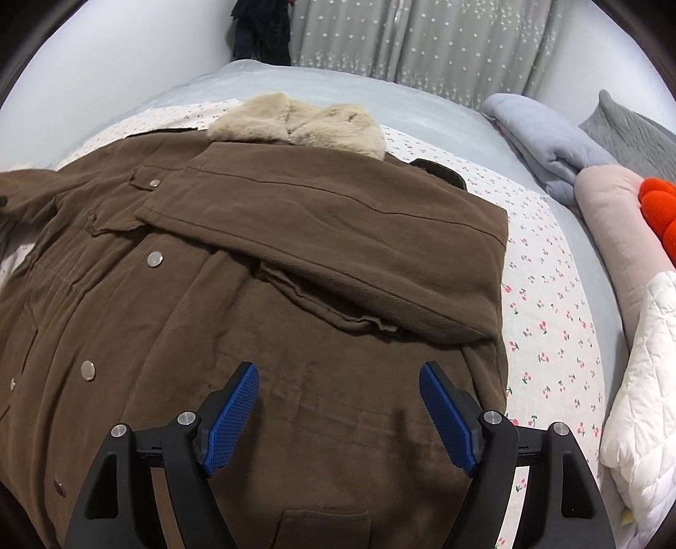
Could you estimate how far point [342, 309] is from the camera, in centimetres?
19.6
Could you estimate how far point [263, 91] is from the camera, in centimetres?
63.4
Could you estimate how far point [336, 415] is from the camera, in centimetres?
15.2
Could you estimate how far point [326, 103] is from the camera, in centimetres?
60.2
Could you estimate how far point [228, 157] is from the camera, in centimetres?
27.3
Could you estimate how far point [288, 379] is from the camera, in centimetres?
15.9
